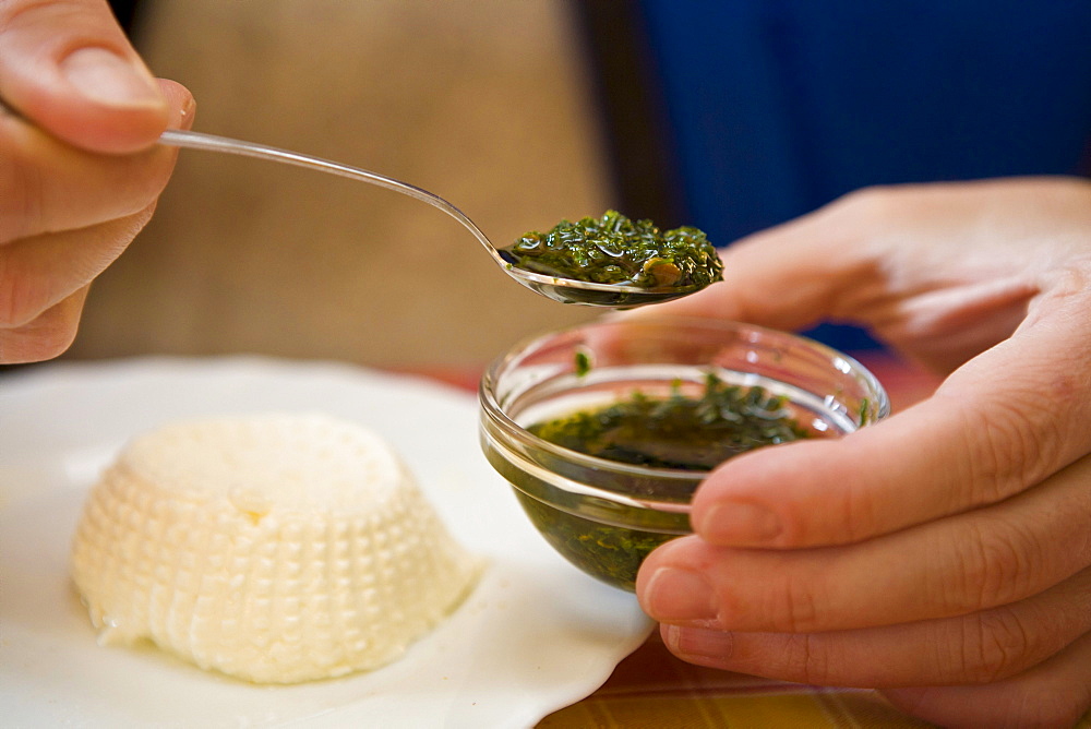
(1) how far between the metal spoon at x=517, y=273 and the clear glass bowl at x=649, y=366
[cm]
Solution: My estimate is 5.6 cm.
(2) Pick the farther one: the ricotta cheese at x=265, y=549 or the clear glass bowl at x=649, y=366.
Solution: The clear glass bowl is further.
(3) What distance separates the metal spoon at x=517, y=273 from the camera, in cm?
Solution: Approximately 23.6 cm.
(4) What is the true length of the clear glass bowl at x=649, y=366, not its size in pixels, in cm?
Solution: Maybe 7.6 cm.
